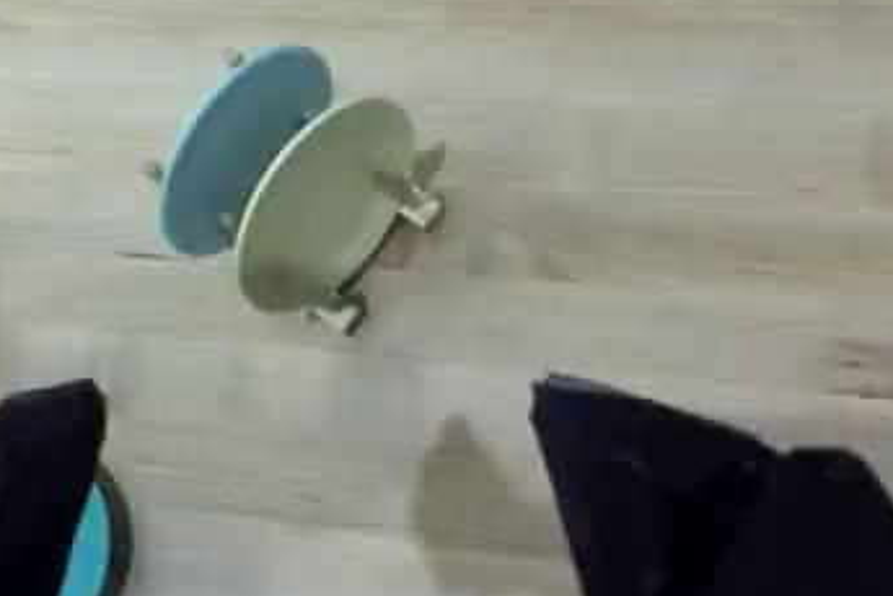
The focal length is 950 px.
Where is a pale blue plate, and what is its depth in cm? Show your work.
Pixel: (244, 136)
Opposite edges: (169, 239), (303, 48)
Size in the image = √((303 - 169)² + (239 - 48)²) = 233 px
Actual size ≈ 10.5 cm
Distance = focal length × actual size / size in the image = 950 × 10.5 / 233 = 42.8 cm
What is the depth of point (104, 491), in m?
0.50
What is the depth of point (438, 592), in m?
0.47
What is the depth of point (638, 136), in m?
0.48
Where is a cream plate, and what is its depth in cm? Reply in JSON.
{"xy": [324, 198], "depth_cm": 43.7}
